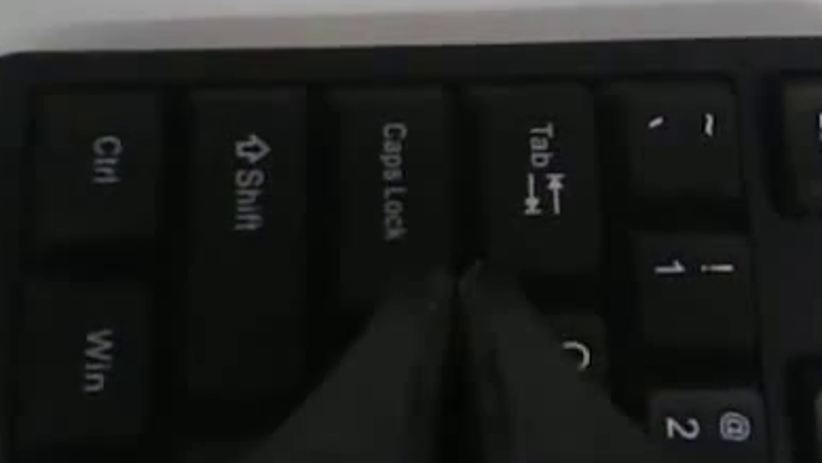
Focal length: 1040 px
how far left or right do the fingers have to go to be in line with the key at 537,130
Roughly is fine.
1 centimeter right.
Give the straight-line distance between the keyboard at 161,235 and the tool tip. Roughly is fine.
~4 centimeters.
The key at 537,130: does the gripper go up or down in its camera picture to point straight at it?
Up.
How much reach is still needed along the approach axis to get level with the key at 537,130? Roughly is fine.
~3 centimeters.
